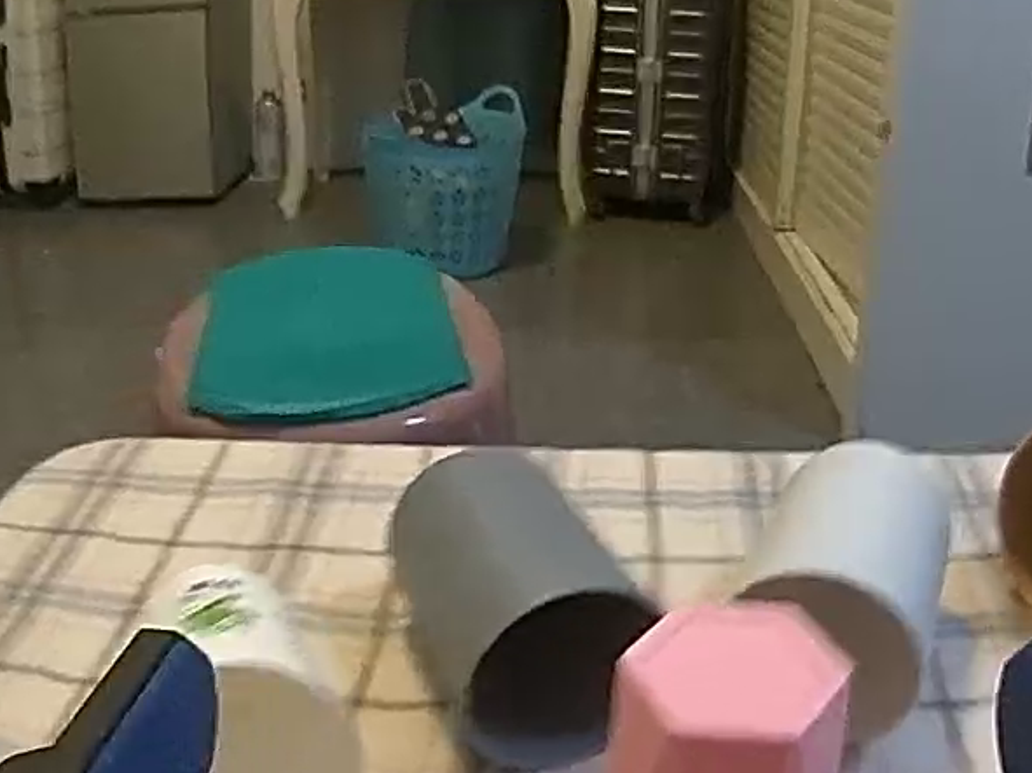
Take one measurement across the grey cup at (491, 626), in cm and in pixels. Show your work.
Real size ≈ 7.0 cm
Endpoints: (428, 681), (596, 539)
Apparent size = √((596 − 428)² + (681 − 539)²) = 220 px
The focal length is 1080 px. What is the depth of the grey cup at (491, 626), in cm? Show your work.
Depth = focal length × real size ÷ apparent size = 1080 × 7.0 ÷ 220 = 34.4 cm
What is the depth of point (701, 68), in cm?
247.2
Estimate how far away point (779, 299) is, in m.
2.19
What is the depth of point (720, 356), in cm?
193.2
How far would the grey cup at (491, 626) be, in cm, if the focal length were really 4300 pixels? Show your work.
Depth = focal length × real size ÷ apparent size = 4300 × 7.0 ÷ 220 = 136.8 cm
